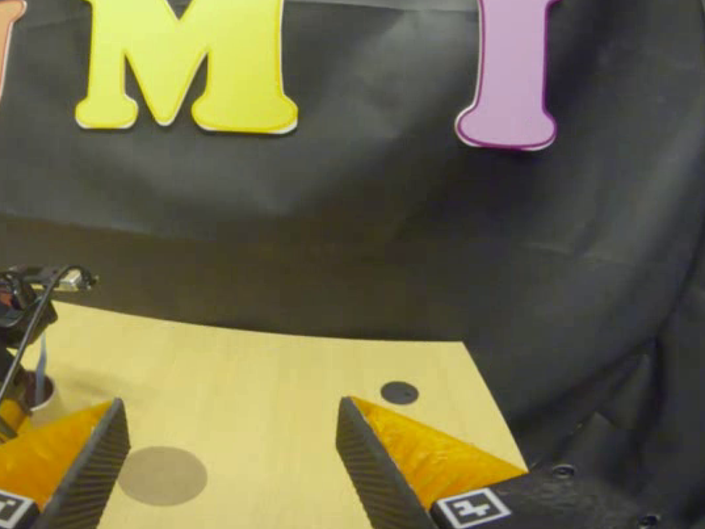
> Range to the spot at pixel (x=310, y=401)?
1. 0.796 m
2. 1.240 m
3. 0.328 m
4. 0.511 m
4.
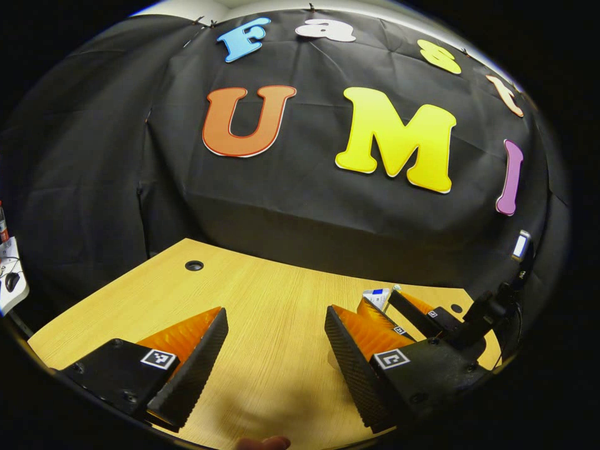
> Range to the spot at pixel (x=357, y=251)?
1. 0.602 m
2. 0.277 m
1.
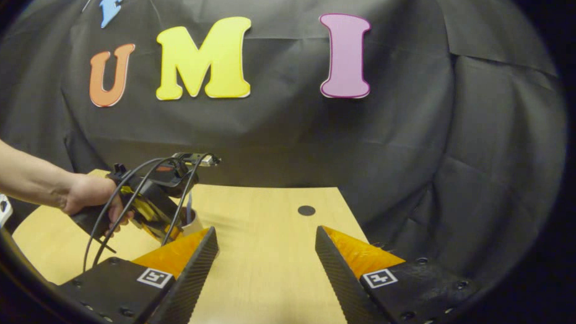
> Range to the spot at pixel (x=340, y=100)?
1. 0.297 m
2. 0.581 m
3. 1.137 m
2.
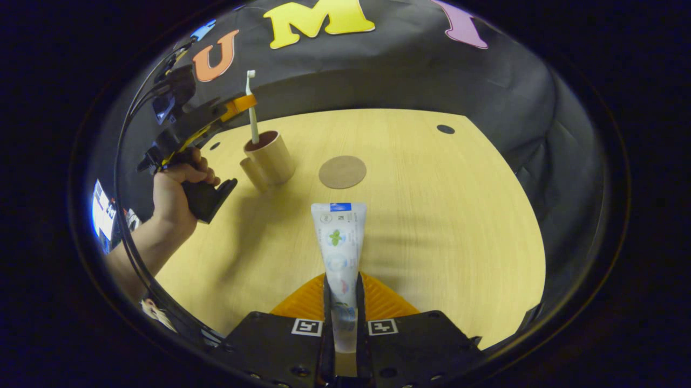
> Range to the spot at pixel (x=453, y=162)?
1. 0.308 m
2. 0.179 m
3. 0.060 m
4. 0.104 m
1.
